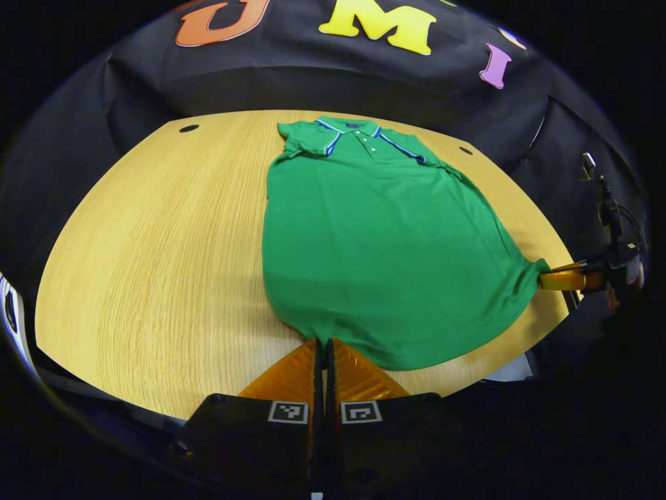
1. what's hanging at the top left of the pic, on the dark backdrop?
an orange letter cutout
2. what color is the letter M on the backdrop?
The letter M is yellow.
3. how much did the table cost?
Can't tell the table's price from a photo.
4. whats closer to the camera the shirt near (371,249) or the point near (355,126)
Going with the shirt.
